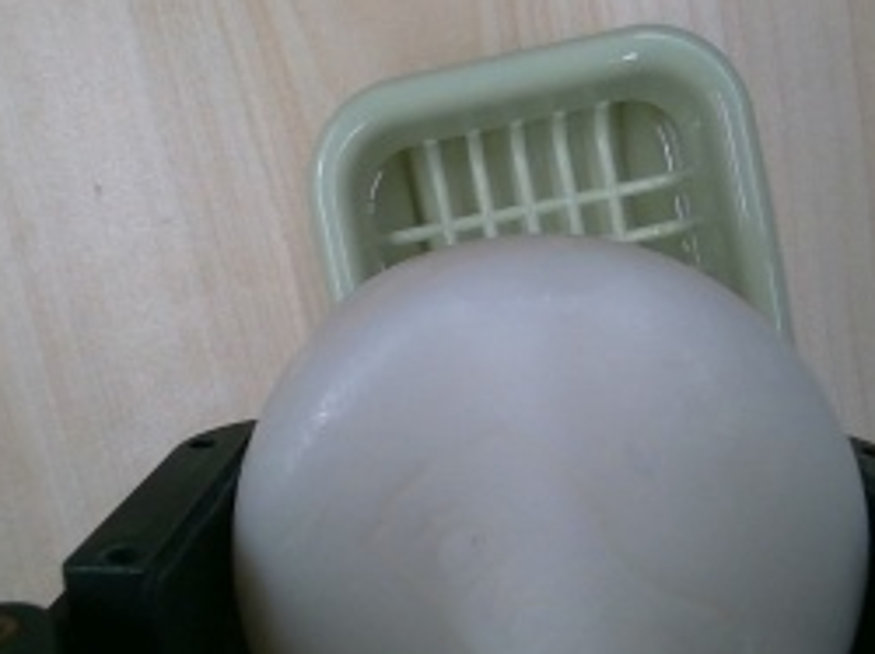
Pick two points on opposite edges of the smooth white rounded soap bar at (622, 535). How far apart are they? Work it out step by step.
Real size ~ 6.0 cm
Endpoints: (236, 535), (866, 535)
Size in the image = 866 - 236 = 630 px
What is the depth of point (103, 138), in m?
0.170
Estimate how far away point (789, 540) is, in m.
0.068
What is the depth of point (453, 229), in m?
0.152
